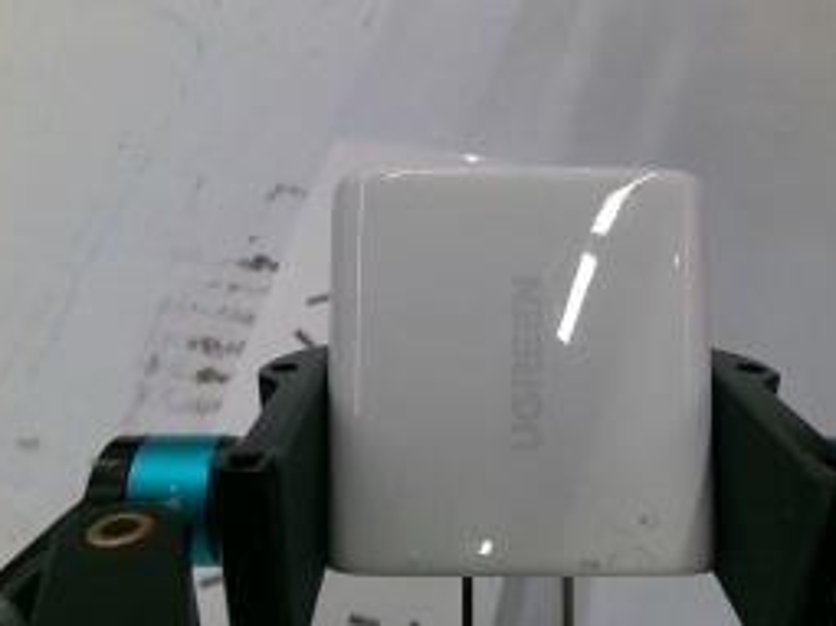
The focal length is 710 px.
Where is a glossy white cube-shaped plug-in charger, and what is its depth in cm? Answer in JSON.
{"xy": [519, 352], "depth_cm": 7.5}
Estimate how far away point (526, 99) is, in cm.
27.8
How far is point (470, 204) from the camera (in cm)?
7.7
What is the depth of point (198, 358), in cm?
23.6
